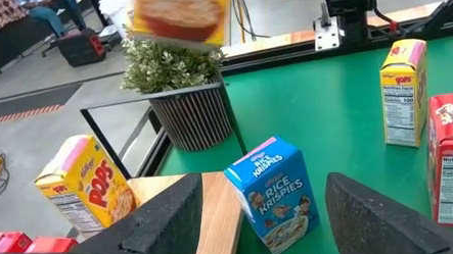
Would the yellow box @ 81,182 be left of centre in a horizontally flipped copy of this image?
no
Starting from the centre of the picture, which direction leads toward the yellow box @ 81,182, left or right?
left
